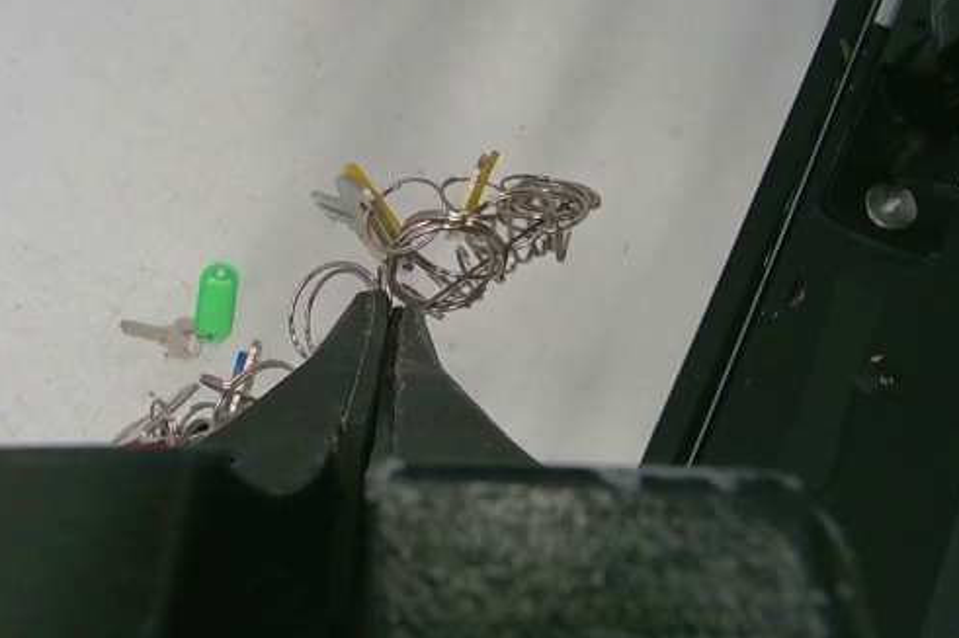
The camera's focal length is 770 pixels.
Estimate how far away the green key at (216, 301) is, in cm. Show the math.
Real size ≈ 4.8 cm
Edges: (211, 342), (221, 264)
Size in pixels = √((221 − 211)² + (342 − 264)²) = 79 px
Depth = focal length × real size / size in pixels = 770 × 4.8 / 79 = 46.8 cm
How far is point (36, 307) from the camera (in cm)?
47.2
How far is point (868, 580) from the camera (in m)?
0.404
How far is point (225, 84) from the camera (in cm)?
51.3
